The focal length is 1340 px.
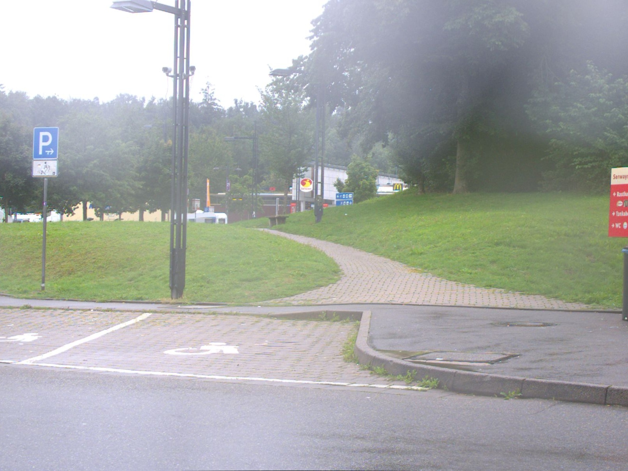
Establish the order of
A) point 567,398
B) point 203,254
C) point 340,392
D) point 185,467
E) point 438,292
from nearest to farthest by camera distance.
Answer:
point 185,467, point 567,398, point 340,392, point 438,292, point 203,254

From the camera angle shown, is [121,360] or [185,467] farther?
[121,360]

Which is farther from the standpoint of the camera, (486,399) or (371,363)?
(371,363)

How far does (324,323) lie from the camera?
1893cm

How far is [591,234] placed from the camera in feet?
97.9

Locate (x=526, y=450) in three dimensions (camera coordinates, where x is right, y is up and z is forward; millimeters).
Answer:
(1404, -1411, 8919)

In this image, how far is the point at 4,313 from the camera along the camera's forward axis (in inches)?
838

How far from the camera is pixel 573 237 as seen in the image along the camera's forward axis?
1163 inches

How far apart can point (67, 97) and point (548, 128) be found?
26.5 m

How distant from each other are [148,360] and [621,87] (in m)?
28.1

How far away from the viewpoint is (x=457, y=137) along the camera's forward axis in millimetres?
49569

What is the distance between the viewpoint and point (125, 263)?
2762 cm

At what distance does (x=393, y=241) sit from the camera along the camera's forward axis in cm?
3524

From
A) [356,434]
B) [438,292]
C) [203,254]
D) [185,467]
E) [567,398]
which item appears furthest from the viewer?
[203,254]

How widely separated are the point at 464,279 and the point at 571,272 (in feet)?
10.4

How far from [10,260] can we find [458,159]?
24.4m

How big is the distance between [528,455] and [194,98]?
1537cm

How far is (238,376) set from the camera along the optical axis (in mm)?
13426

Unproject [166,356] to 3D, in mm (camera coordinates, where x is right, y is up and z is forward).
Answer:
(-1693, -1377, 15426)

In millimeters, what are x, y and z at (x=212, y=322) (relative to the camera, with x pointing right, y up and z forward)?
(-1462, -1240, 19269)

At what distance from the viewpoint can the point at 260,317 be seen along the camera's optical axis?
64.6 feet

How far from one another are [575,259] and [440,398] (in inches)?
659

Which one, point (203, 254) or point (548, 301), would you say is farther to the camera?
point (203, 254)
